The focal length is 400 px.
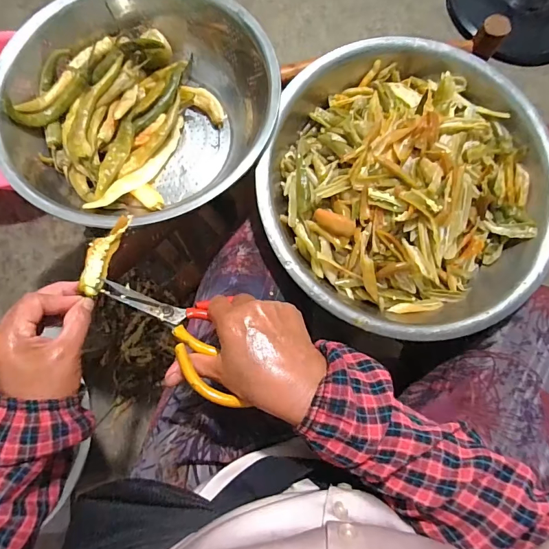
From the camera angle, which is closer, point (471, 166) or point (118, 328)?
point (471, 166)

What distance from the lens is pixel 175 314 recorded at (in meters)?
0.372

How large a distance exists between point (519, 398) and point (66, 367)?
455mm

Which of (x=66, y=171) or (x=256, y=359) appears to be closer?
(x=256, y=359)

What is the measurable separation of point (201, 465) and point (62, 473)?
12.4 cm

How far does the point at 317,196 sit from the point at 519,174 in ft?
0.863

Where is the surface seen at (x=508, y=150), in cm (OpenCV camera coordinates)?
(28.8, -15.3, 50.0)

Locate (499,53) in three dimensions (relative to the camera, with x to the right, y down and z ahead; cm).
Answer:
(64.7, -63.6, 116.9)

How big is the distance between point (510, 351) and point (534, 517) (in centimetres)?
21.4

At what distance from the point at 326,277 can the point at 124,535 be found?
1.075 feet

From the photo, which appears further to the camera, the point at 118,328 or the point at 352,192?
the point at 118,328

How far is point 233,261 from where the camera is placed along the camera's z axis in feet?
1.547

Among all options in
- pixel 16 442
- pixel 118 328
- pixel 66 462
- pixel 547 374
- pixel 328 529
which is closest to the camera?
pixel 328 529

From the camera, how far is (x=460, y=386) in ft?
1.533

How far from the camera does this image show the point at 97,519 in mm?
355

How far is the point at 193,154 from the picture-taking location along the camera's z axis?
54.8cm

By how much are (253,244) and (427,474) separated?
29.4 centimetres

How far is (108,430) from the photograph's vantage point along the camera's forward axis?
795 mm

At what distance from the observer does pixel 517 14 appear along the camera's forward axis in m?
1.126

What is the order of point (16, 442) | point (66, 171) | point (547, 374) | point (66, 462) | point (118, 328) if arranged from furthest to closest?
point (118, 328), point (66, 171), point (547, 374), point (66, 462), point (16, 442)

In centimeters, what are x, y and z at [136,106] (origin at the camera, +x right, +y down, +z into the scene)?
(-18.7, -22.6, 52.8)

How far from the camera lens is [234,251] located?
47.8 centimetres

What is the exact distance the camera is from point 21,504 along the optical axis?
0.297 meters
